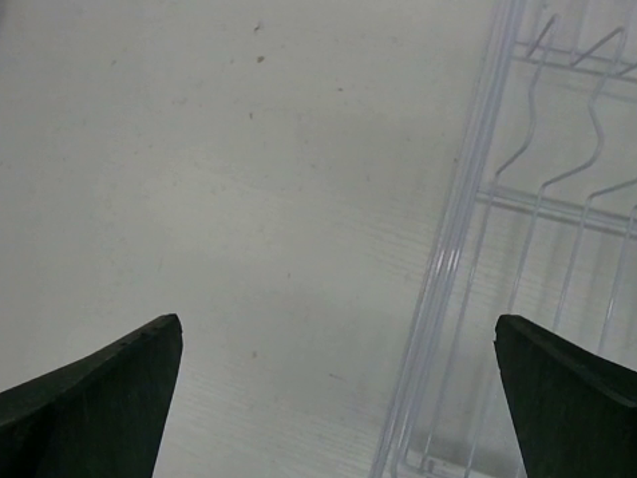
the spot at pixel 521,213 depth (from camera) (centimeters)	37
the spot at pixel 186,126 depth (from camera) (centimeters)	43
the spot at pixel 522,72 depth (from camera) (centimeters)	38
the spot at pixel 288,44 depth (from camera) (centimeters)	42
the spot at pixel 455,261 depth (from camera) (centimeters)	37
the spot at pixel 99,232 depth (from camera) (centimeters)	43
